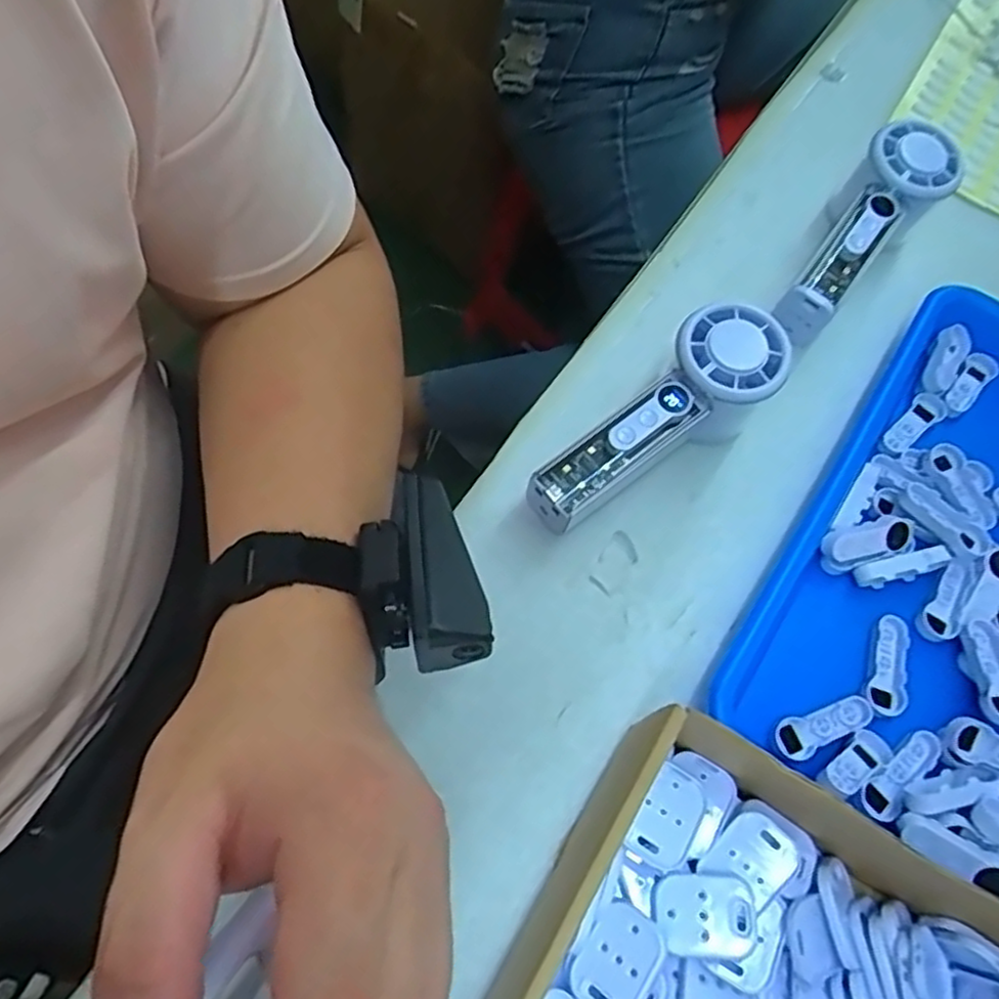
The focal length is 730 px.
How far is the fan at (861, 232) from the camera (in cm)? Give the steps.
Edges: (945, 132), (772, 314)
Actual size ≈ 15.0 cm
Size in pixels = √((945 - 772)² + (314 - 132)²) = 251 px
Distance = focal length · actual size / size in pixels = 730 · 15.0 / 251 = 43.6 cm
